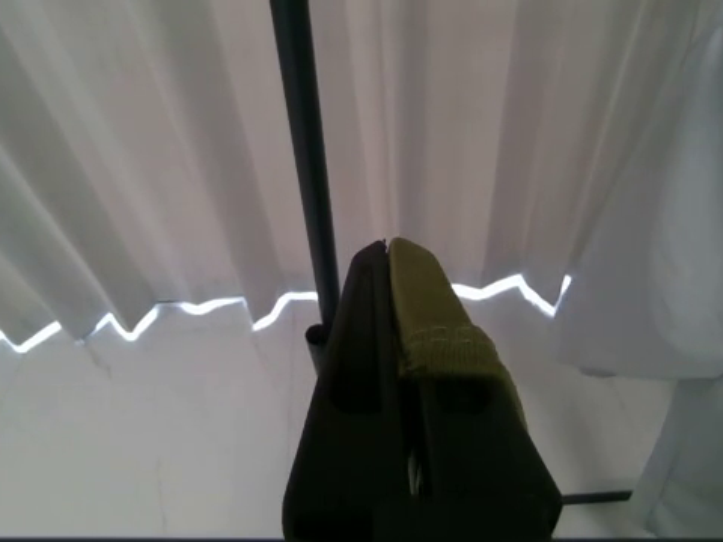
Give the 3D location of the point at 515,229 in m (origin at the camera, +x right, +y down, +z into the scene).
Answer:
(0.404, -0.108, 1.302)

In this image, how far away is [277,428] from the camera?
1.18 m

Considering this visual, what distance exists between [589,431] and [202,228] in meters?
1.05

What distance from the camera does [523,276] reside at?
56.09 inches

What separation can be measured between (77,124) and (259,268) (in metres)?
0.54

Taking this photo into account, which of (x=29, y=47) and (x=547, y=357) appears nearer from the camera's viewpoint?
(x=29, y=47)

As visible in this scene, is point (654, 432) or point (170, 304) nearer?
point (654, 432)

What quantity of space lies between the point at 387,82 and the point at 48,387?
118.0cm

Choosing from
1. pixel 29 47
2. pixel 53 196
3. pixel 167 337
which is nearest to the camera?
pixel 29 47

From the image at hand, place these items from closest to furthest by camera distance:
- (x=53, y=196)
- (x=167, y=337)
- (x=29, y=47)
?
1. (x=29, y=47)
2. (x=53, y=196)
3. (x=167, y=337)

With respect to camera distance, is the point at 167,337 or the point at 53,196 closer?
the point at 53,196

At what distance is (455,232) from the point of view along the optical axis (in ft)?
4.27

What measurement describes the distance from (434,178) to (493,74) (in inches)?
10.73

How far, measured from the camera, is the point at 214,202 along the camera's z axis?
1130 millimetres

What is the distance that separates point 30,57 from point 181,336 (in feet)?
2.54

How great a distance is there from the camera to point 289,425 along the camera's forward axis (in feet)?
3.89

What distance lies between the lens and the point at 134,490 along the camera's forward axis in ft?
3.60

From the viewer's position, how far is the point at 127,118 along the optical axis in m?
1.01

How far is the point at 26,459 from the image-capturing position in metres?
1.16

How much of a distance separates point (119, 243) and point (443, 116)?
2.861 feet

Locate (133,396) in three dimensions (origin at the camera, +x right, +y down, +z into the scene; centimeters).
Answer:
(-60.0, 33.2, 126.1)

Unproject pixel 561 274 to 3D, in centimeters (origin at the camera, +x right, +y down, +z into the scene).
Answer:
(54.1, 1.1, 134.7)

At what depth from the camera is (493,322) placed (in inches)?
53.39
